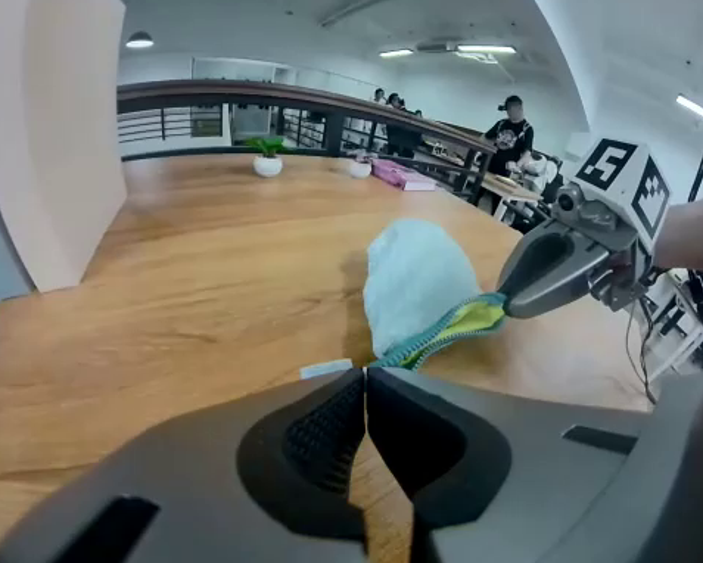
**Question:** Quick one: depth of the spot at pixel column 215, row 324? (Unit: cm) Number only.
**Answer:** 16.8

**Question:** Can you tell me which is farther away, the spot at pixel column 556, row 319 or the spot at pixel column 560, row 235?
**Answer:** spot at pixel column 556, row 319

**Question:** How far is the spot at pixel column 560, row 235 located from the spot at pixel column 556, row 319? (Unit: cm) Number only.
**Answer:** 16.4

